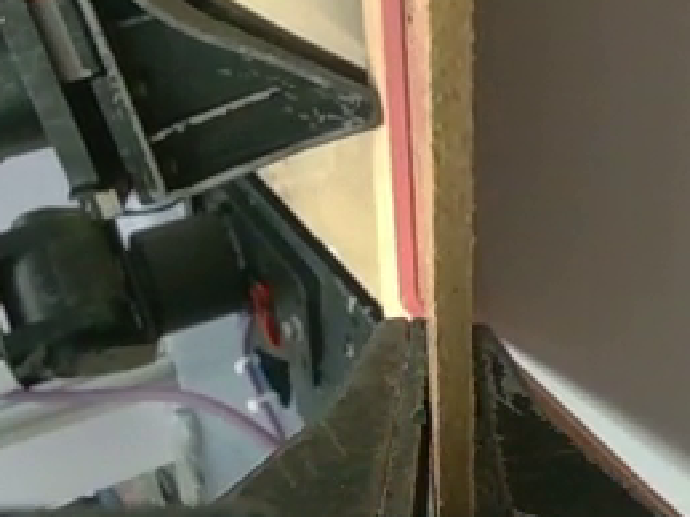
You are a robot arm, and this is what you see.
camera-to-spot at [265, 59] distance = 384 mm
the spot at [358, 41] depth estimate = 460 mm
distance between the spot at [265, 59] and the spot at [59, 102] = 67 mm
